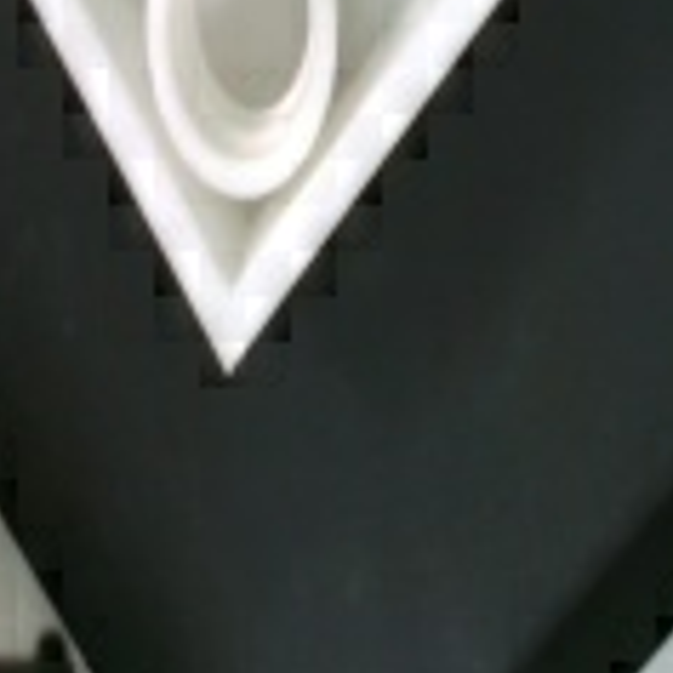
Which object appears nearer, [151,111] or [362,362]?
[151,111]

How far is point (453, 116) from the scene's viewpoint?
186mm

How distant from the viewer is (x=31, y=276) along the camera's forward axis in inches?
7.64

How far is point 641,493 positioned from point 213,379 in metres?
0.097

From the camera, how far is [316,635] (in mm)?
211

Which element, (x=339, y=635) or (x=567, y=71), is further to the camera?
(x=339, y=635)

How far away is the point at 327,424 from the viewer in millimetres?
200

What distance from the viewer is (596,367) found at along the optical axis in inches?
7.74

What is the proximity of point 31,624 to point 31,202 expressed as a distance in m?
0.049

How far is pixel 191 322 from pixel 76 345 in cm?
2.4

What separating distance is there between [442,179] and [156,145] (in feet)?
0.194

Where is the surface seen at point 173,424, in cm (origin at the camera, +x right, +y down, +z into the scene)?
(-3.5, 1.1, 20.1)

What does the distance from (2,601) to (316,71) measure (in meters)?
0.088

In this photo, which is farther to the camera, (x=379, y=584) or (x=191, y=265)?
(x=379, y=584)

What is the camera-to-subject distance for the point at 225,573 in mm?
208

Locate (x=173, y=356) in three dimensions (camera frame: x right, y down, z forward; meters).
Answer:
(-0.035, 0.002, 0.198)

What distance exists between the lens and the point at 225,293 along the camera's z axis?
6.75 inches

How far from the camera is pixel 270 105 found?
185 millimetres

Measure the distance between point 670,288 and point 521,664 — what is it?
0.197ft

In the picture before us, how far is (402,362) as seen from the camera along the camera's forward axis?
0.647 feet

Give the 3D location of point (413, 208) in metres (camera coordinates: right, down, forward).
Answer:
(0.016, -0.015, 0.190)
